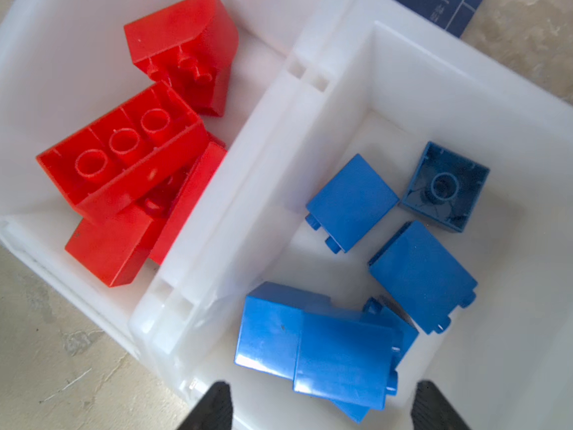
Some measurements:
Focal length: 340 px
<question>Is 73 millimetres more than the distance from the fingertips to the blue legos seen at (342, 354)? Yes or no?</question>
<answer>yes</answer>
